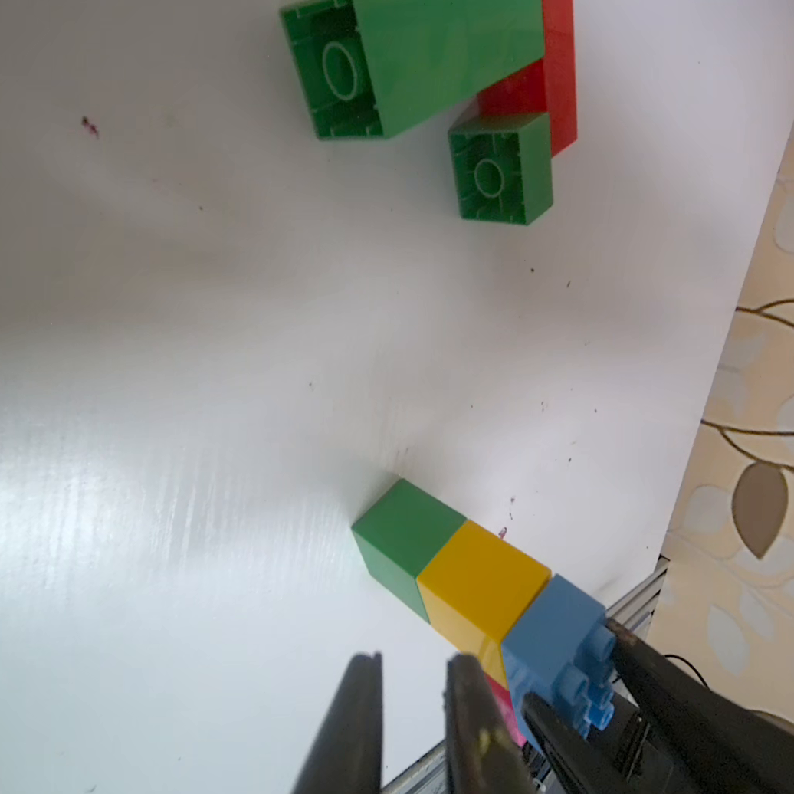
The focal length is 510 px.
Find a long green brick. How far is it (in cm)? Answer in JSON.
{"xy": [405, 39], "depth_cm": 12.8}
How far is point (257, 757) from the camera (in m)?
0.205
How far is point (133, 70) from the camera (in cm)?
11.5
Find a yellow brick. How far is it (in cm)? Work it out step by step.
Position in the image: (482, 579)
Edge pixels: (454, 644), (514, 548)
Apparent size = √((514 - 454)² + (644 - 548)²) = 113 px
Physical size ≈ 3.8 cm
Distance from the camera = focal length × physical size / apparent size = 510 × 3.8 / 113 = 17.2 cm
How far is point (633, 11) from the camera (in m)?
0.258
